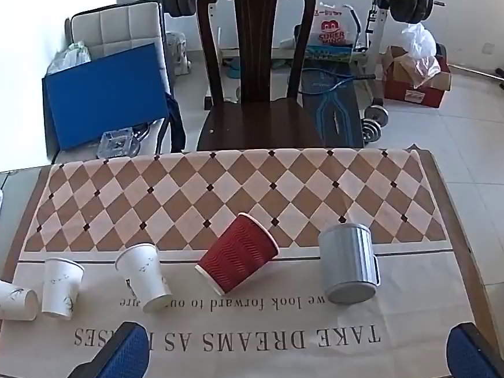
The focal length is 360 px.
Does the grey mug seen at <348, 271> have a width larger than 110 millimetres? No
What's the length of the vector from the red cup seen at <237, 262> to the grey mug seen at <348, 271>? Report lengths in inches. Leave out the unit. 6.4
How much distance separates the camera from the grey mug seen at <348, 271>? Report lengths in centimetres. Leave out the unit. 50.5
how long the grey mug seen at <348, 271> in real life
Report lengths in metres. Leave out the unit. 0.125
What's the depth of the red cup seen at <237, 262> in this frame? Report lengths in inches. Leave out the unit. 20.4
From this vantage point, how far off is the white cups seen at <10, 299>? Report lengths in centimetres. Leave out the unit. 44.5
